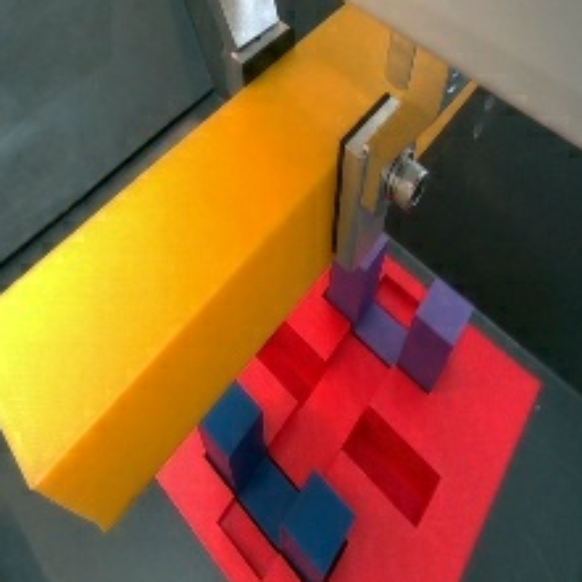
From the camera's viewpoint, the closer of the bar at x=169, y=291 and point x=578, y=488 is the bar at x=169, y=291.
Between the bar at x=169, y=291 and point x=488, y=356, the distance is 300 mm.
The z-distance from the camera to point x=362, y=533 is 271 mm.
